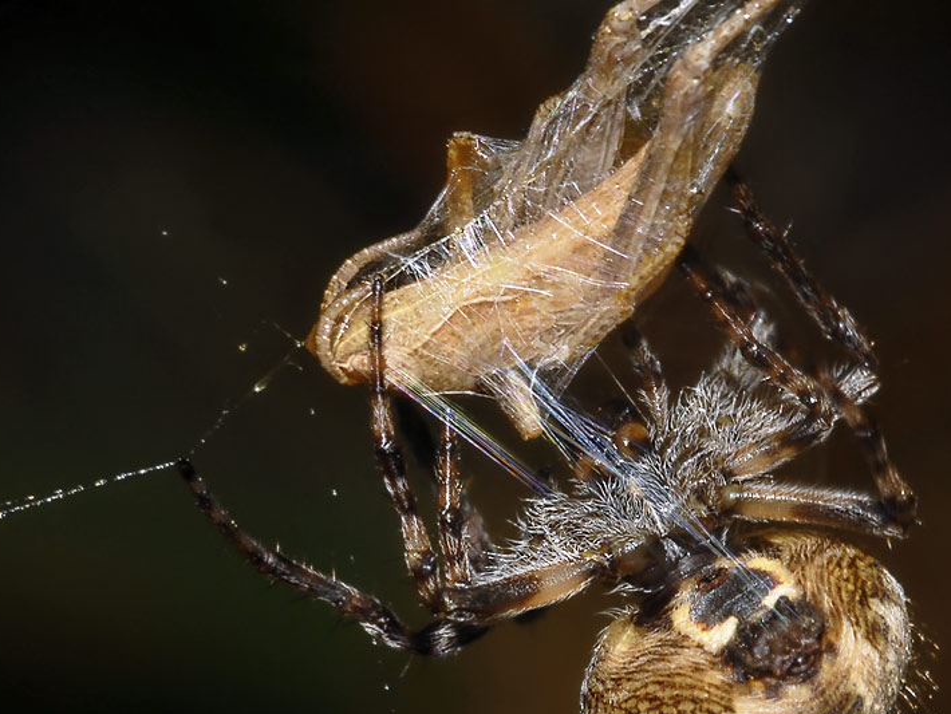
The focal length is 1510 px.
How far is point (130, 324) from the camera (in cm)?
4.3
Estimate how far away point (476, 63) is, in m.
0.047
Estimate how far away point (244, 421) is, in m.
0.044
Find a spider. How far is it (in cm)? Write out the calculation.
Pixel: (683, 557)
Edge pixels: (190, 488), (898, 584)
Size in the image = sqrt((898 - 190)**2 + (584 - 488)**2) = 714 px
Actual size ~ 1.7 cm
Depth = focal length * actual size / size in the image = 1510 * 1.7 / 714 = 3.6 cm
